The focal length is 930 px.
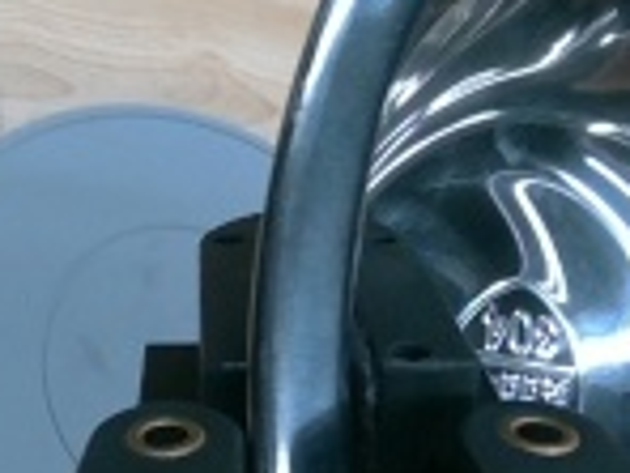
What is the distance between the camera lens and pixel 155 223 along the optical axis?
0.834 ft

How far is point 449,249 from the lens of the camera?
167mm

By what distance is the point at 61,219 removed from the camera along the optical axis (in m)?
0.240

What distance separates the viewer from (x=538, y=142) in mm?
172

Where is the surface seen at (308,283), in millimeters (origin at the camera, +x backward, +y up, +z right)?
(-85, -4, -1)

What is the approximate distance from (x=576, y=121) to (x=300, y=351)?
0.106 metres

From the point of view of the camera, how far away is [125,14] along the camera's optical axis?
0.279 meters

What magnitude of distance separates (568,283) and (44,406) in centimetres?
12.5

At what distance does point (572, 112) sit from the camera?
172 millimetres

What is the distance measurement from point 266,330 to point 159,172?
7.26 inches

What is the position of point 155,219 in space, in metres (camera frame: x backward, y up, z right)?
(-0.255, 0.004, -0.045)

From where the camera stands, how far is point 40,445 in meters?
0.214

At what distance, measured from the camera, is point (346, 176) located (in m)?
0.088

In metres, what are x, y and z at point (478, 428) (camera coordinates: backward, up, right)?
(-0.079, -0.016, 0.014)

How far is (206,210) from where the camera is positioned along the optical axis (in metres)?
0.265
